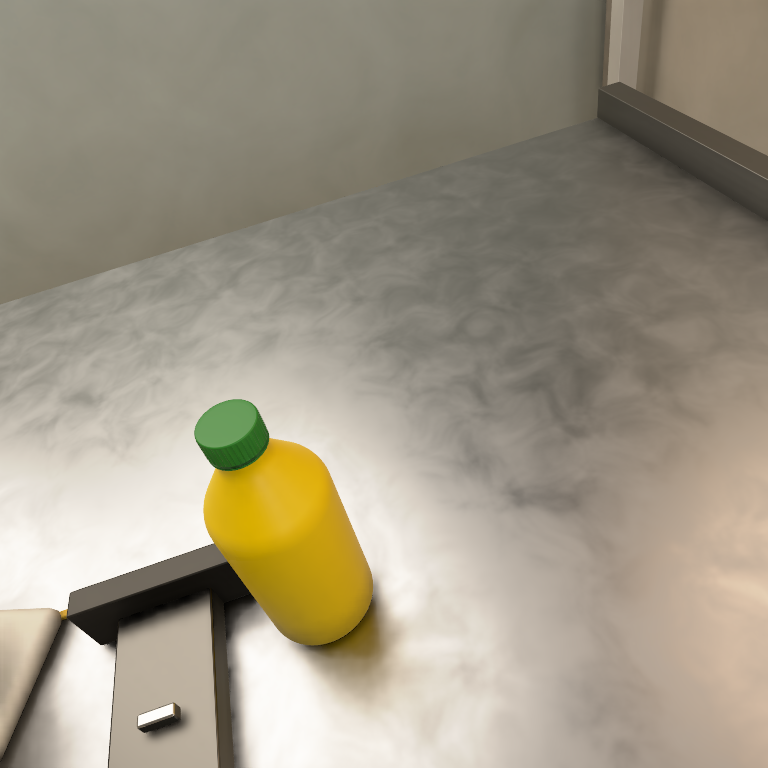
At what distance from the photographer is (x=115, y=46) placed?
1647 mm

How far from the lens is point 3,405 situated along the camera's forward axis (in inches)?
31.23

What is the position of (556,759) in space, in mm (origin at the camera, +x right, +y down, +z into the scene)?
(113, 245, 394)

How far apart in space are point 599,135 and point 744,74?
77.0 cm

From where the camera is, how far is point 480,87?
1971 mm

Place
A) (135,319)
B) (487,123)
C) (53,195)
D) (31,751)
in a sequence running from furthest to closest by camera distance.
1. (487,123)
2. (53,195)
3. (135,319)
4. (31,751)

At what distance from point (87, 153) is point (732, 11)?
1764mm

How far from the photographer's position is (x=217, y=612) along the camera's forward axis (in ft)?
1.633

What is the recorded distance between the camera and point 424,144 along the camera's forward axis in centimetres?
204.5

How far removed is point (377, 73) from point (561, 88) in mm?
648

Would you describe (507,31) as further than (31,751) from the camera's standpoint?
Yes

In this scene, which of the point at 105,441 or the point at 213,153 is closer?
the point at 105,441

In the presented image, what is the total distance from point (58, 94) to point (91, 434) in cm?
141.6

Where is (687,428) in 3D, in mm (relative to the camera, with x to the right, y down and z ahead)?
(280, 41, 558)

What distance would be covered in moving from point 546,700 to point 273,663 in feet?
0.683

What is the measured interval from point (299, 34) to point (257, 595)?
1757 mm

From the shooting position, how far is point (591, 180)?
2.978 feet

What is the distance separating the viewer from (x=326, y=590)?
429 millimetres

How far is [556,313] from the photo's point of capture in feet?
2.322

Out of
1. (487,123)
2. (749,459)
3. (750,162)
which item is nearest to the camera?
(749,459)

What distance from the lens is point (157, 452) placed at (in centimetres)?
67.3

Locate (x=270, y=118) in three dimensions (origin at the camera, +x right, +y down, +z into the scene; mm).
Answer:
(-351, -821, 1867)

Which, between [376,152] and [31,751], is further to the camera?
[376,152]
